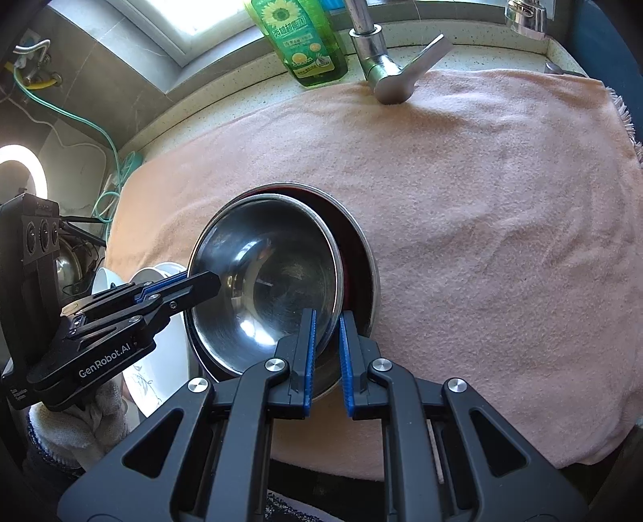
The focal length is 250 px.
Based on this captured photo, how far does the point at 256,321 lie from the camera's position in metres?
0.176

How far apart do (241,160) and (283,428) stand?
0.986 feet

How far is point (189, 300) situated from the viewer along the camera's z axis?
139mm

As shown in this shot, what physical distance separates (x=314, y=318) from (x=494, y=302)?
0.141 m

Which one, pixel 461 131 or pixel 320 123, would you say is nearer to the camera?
pixel 461 131

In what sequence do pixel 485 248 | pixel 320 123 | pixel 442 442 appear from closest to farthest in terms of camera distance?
1. pixel 442 442
2. pixel 485 248
3. pixel 320 123

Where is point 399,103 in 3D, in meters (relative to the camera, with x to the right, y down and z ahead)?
(0.079, -0.156, 0.215)

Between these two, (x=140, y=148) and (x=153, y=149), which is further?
(x=140, y=148)

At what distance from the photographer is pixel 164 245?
0.985 ft

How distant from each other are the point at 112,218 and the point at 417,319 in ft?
2.303

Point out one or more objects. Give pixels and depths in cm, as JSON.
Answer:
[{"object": "larger steel bowl", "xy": [366, 256], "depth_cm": 13.3}]

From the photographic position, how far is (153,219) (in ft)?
1.087

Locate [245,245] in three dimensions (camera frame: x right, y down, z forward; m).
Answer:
(-0.057, -0.006, 0.176)

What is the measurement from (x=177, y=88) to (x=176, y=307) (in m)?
0.514

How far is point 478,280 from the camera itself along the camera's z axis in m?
0.162

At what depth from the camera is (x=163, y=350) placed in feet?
0.775

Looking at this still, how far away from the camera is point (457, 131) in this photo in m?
0.189

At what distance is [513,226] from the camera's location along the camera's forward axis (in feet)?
0.511
